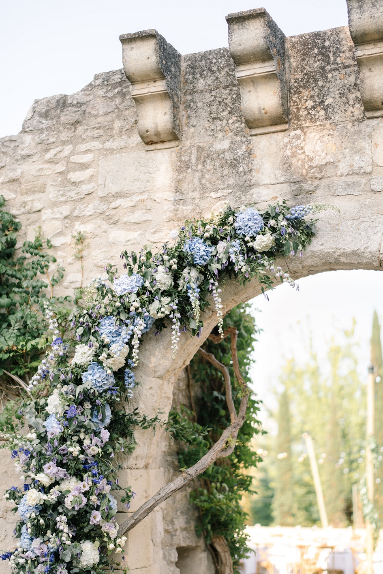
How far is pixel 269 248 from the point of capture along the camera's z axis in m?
2.76

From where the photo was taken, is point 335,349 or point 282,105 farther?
point 335,349

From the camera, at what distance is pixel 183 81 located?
10.6 ft

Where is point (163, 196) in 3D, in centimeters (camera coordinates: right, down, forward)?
(-14, -46, 314)

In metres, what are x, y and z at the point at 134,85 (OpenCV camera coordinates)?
(-0.28, -1.00, 3.10)

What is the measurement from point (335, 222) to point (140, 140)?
1132 millimetres

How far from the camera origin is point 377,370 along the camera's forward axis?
15.7 meters

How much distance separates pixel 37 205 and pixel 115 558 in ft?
6.05

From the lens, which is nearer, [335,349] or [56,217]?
[56,217]

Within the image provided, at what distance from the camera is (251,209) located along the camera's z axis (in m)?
2.81

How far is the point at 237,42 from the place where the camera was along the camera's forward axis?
111 inches

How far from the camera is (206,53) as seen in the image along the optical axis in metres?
3.22

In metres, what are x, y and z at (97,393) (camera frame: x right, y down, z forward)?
(-0.42, 0.47, 2.75)

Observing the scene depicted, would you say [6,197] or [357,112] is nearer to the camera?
[357,112]

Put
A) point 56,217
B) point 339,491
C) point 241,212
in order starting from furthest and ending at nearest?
point 339,491 → point 56,217 → point 241,212

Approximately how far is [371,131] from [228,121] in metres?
0.70

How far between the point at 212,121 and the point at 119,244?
2.55 feet

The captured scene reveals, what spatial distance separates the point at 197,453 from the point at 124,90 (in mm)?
2129

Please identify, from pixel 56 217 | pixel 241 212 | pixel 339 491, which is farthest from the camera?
pixel 339 491

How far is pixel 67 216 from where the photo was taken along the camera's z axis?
10.9 feet

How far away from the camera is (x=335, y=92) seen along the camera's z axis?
2933 millimetres

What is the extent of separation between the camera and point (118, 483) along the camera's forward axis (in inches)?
112

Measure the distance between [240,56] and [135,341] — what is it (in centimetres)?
138
